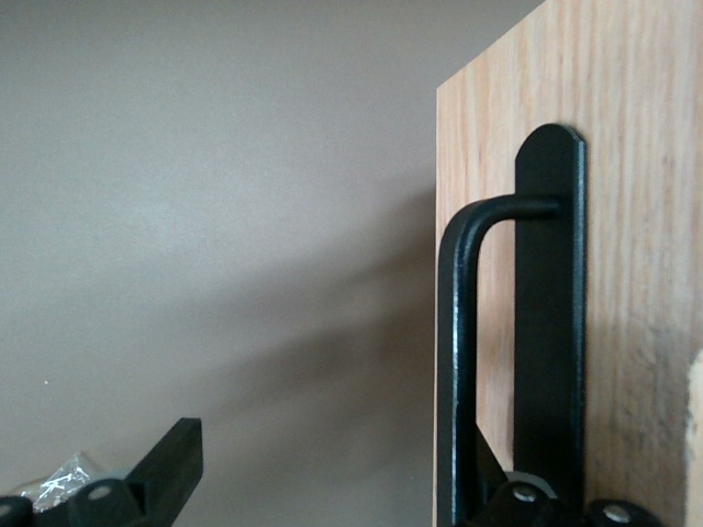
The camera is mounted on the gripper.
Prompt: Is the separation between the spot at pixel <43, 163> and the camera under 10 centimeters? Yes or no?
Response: No.

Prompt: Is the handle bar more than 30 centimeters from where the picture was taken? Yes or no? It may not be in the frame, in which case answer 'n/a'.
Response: No.

